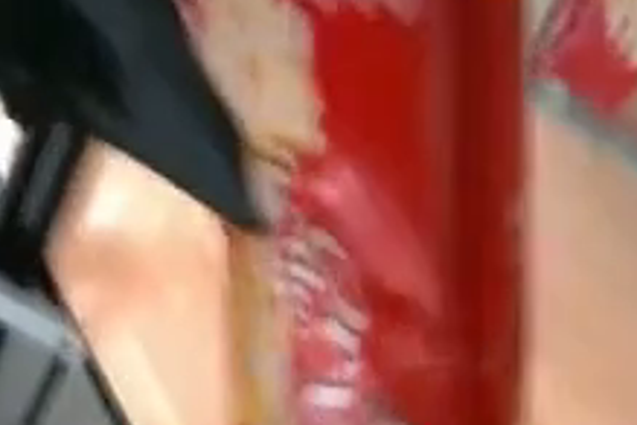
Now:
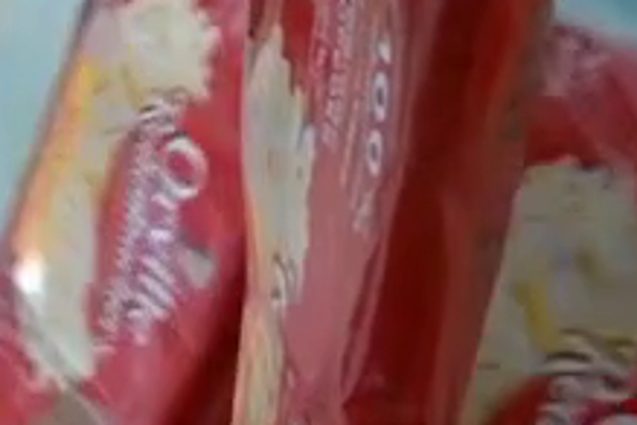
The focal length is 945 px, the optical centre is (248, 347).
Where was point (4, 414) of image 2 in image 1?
[600, 91]
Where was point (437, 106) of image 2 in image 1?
moved
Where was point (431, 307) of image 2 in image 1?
moved
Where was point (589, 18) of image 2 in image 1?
out of view
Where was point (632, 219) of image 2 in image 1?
out of view
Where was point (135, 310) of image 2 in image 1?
out of view
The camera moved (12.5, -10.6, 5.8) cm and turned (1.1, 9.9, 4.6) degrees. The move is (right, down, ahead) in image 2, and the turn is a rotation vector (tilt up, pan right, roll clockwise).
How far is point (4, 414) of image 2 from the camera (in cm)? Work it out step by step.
Same point in image 1: (600, 91)
Lens distortion: small
Corrected for the turn = (600, 91) rotated by (-1.1, -9.9, -4.6) degrees = (403, 102)
Disparity in x = 403 − 4 = 399 px
Pixels from centre = 403 − 248 = 155 px
Depth = (focal length × move right − pixels from centre × move ahead) / disparity = (945 × 12.5 − 155 × 5.8) / 399 = (11812.5 − 899) / 399 = 10913.5 / 399 = 27.4 cm
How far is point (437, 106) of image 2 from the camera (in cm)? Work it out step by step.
Same point in image 1: it moved, so can't triangulate
Depth ≈ 7.1 cm
